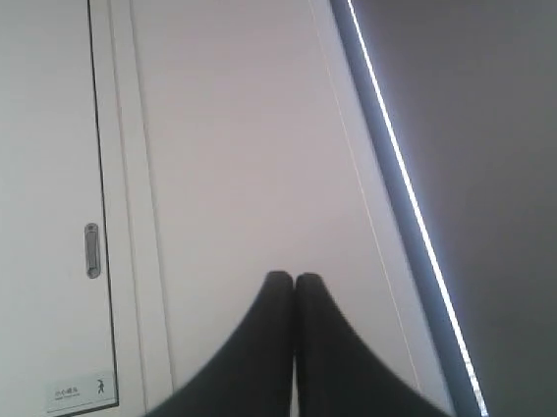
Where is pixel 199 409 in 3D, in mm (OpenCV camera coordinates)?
(-10, 26, 66)

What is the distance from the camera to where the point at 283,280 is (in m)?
0.11

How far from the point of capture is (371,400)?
68 mm

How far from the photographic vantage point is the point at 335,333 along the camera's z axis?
0.289 ft

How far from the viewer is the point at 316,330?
90 mm

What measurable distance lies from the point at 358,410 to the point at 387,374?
1.3cm

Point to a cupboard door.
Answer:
(37, 162)

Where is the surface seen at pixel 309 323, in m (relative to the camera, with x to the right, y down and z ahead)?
(0.006, 0.021, 0.092)

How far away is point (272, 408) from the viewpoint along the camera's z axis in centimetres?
6.7

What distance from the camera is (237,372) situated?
7.6 centimetres

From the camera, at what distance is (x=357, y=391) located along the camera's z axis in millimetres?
70

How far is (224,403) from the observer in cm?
6.8
